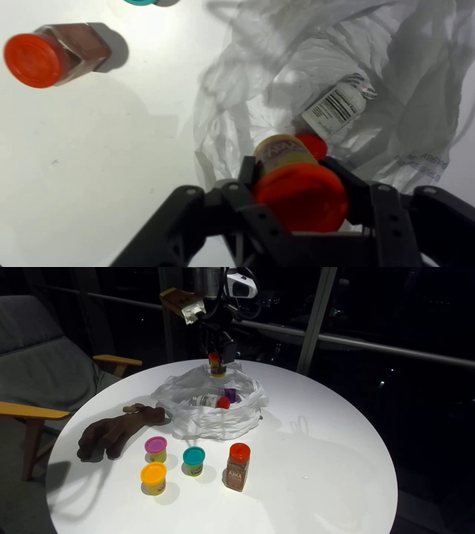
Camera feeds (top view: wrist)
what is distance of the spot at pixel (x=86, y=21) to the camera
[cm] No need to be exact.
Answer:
I'd estimate 31 centimetres.
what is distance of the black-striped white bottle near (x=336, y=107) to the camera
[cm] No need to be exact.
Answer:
I'd estimate 32 centimetres.
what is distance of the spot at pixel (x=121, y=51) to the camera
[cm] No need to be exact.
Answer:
I'd estimate 32 centimetres.
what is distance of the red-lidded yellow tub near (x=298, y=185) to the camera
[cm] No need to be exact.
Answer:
I'd estimate 13 centimetres.
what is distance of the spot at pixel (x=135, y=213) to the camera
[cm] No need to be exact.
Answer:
I'd estimate 42 centimetres.
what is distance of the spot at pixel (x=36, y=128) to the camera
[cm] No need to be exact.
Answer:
I'd estimate 35 centimetres.
